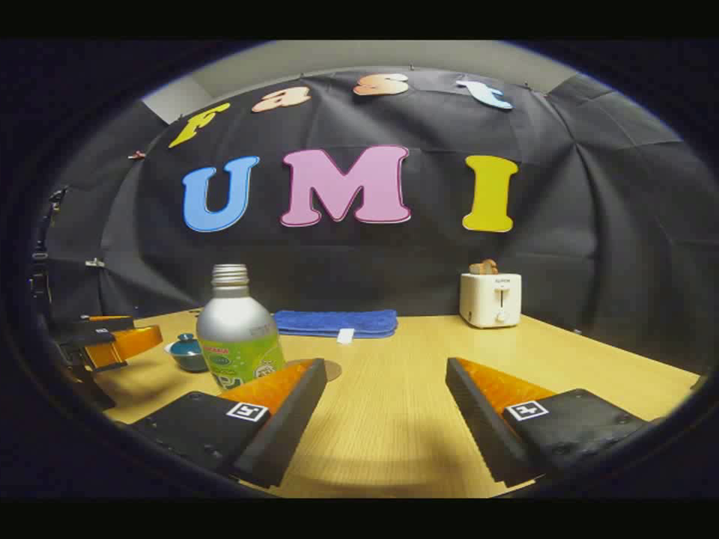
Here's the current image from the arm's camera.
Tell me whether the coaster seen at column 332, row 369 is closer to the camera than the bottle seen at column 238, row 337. nope
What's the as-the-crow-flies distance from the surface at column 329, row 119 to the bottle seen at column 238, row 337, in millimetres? Approximately 740 millimetres.
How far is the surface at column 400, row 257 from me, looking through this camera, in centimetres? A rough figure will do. 65 centimetres from the camera.
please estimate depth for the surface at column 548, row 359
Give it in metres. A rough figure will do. Approximately 0.26 metres.
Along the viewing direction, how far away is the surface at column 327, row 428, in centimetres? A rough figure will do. Maybe 19 centimetres.
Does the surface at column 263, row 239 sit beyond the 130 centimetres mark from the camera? nope
